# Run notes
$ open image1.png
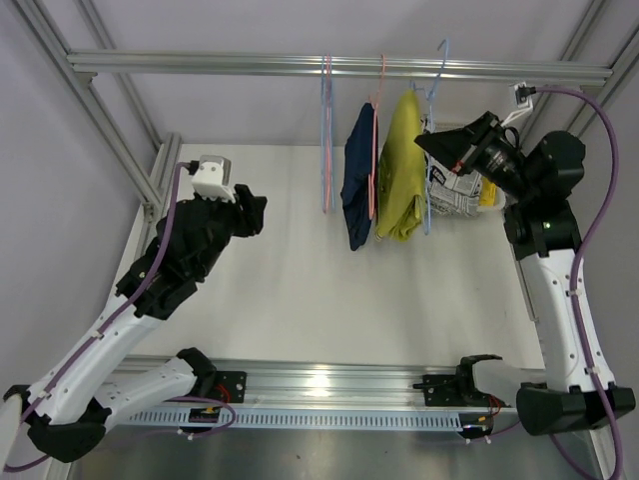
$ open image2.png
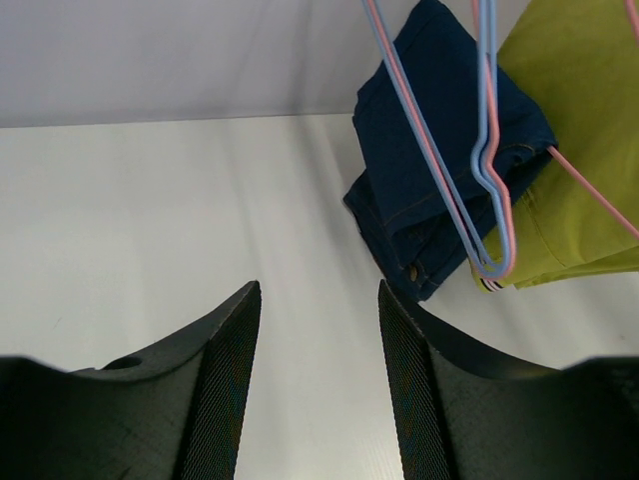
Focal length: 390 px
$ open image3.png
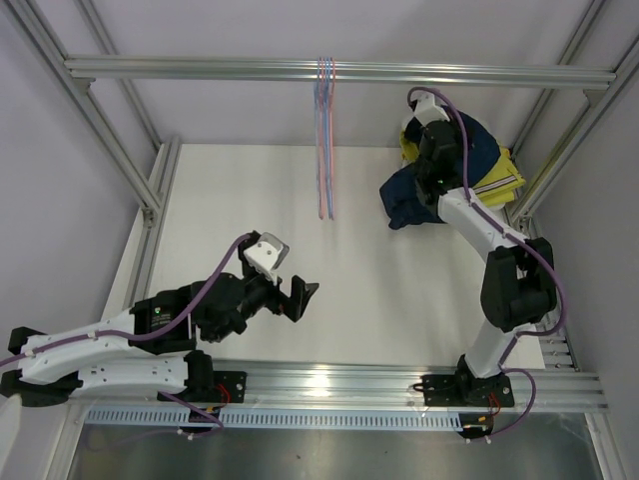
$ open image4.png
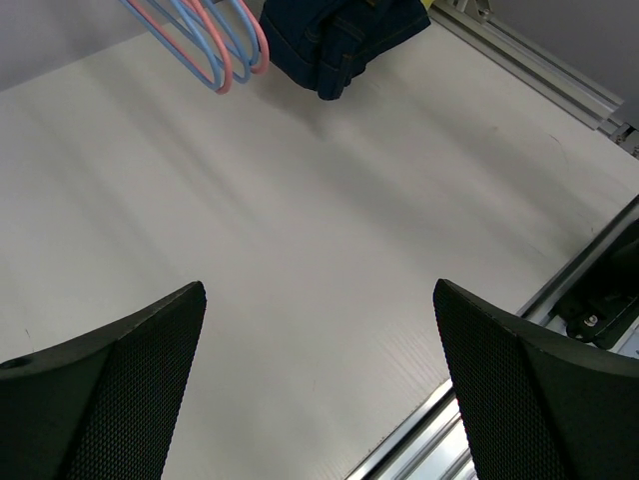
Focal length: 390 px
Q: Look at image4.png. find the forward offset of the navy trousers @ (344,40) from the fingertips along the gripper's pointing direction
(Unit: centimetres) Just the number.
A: 37.6
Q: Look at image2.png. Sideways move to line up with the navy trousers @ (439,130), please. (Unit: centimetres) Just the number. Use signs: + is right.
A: 12.4
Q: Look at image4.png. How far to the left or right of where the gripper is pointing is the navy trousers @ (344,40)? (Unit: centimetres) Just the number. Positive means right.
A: 2.8
